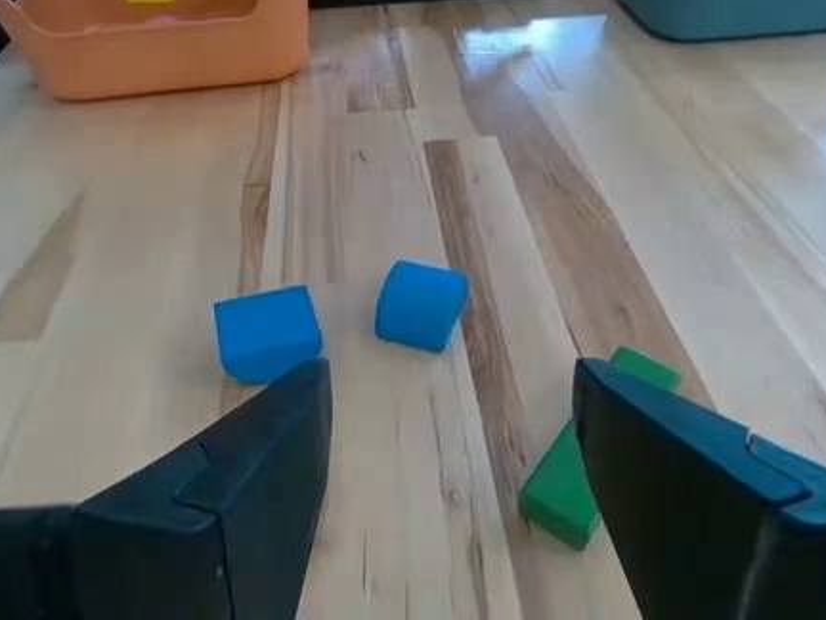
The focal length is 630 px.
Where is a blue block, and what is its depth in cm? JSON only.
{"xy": [268, 333], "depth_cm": 23.6}
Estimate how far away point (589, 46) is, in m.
0.453
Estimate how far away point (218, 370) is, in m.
0.251
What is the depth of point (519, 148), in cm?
36.0
